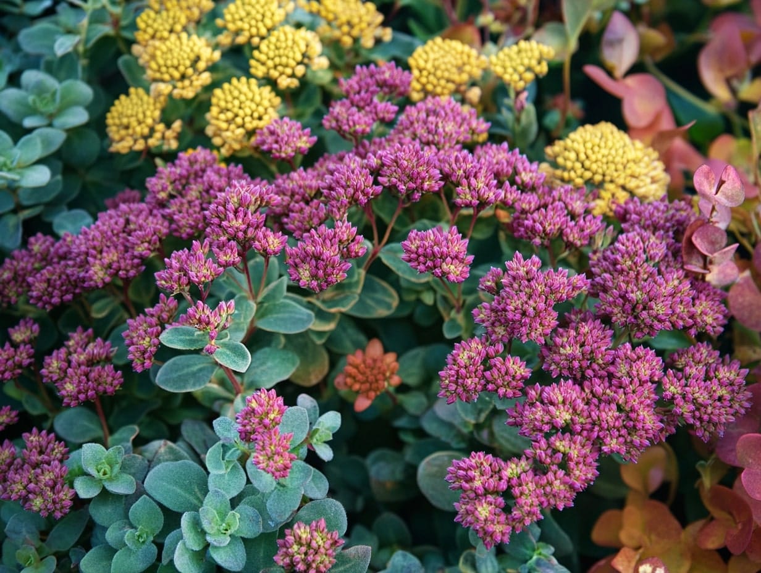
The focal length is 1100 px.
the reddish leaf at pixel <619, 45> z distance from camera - 68.3 cm.
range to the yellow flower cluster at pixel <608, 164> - 58.7 cm.
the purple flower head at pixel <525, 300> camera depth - 50.1 cm.
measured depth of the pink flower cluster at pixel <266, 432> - 48.4 cm.
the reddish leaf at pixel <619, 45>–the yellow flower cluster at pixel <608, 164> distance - 13.1 cm.
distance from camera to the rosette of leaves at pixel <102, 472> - 50.4 cm.
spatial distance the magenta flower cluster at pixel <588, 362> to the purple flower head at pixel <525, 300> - 4.2 cm.
